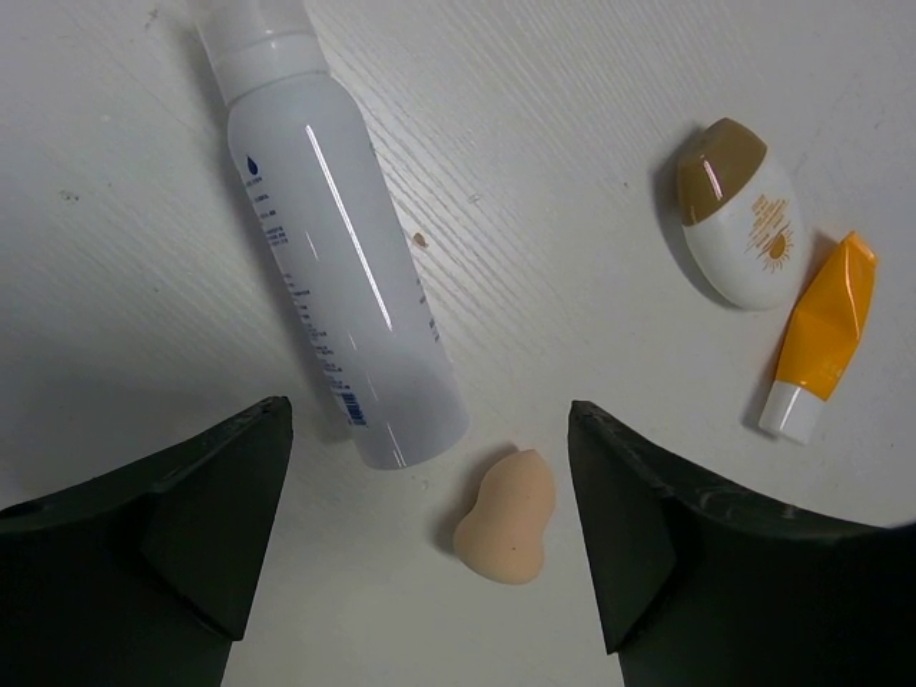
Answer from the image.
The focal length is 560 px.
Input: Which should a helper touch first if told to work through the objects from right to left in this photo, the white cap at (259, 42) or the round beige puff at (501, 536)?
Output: the round beige puff
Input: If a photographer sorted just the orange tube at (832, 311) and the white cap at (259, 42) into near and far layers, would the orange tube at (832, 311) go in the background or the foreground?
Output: the background
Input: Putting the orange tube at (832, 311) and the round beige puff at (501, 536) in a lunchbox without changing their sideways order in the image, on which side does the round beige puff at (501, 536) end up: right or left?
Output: left
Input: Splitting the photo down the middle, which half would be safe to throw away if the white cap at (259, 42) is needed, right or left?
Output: right
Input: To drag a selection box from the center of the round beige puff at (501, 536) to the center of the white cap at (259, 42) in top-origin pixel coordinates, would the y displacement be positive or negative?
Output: negative
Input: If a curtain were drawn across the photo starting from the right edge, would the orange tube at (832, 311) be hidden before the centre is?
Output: yes
